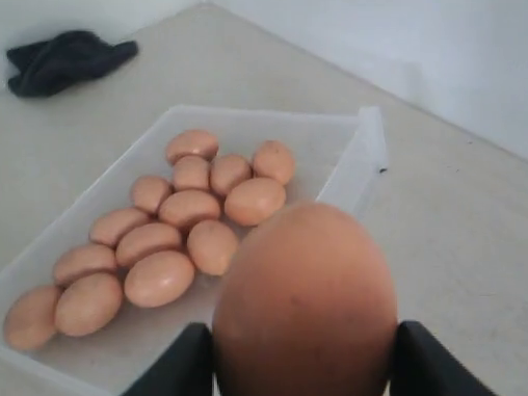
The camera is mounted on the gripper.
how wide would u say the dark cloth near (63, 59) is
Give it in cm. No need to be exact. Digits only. 8
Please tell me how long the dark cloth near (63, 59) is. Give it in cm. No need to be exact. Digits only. 20
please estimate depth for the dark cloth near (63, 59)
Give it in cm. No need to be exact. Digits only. 78
